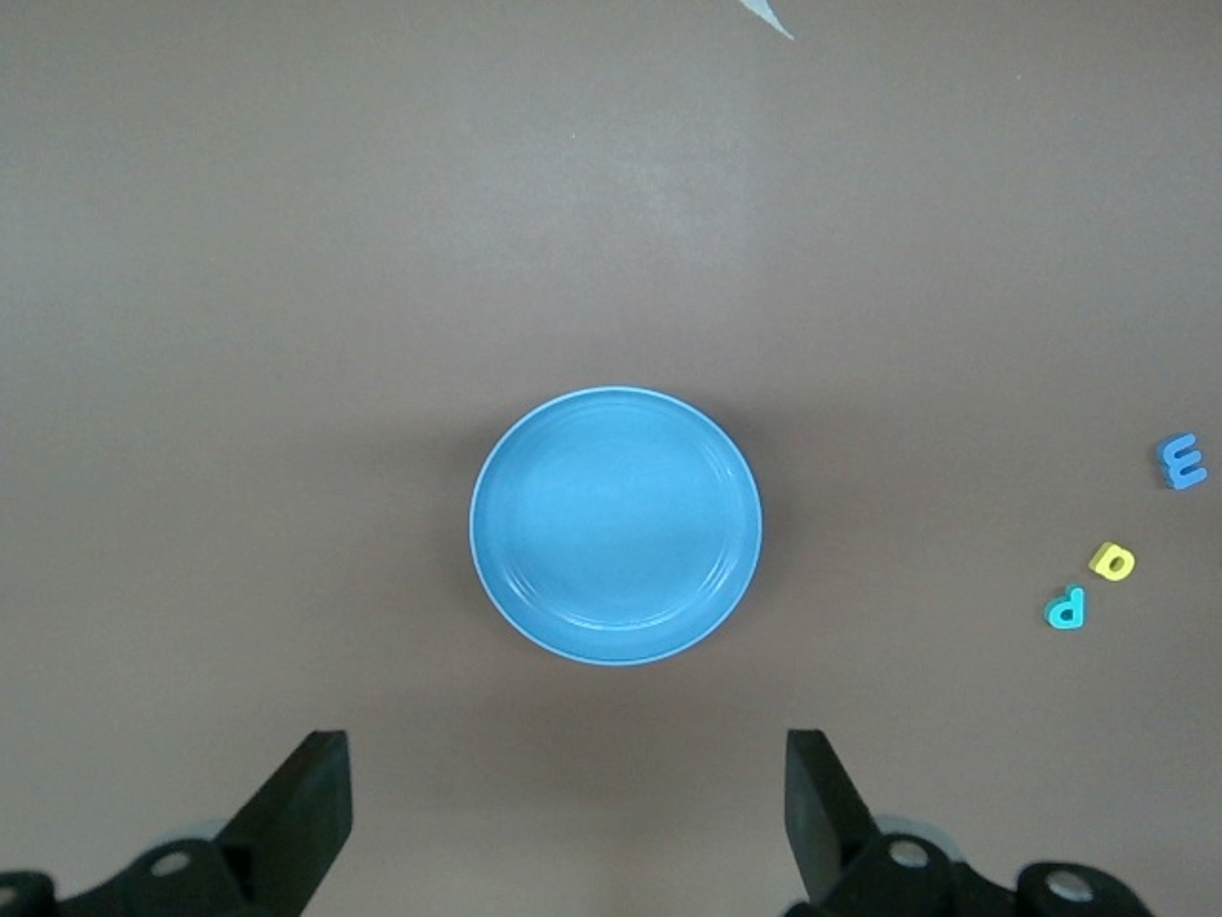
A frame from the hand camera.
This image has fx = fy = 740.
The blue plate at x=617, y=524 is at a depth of 20 inches.
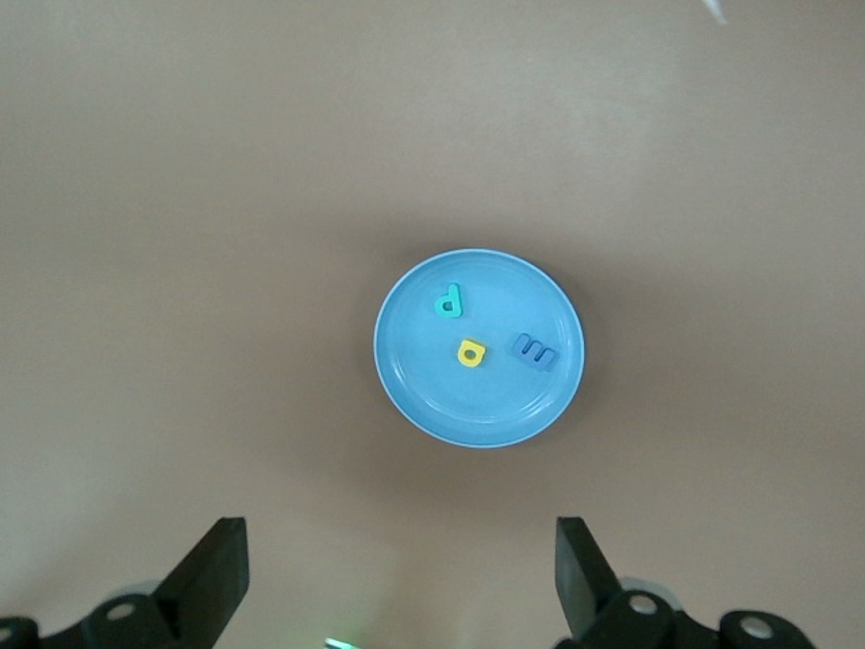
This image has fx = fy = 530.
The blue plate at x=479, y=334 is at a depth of 20 inches.
